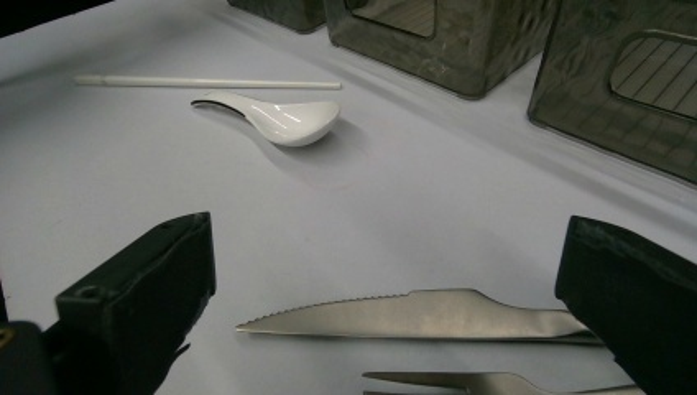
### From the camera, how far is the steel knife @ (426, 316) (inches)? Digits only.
5.5

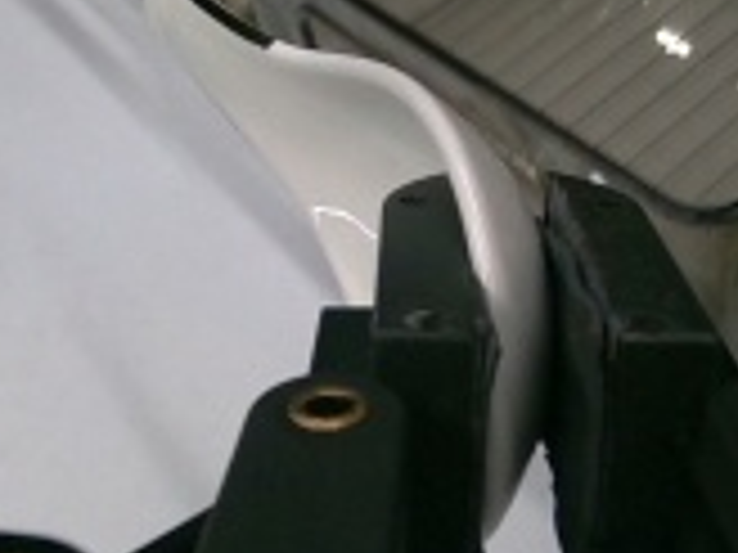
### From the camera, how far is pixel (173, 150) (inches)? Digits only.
11.5

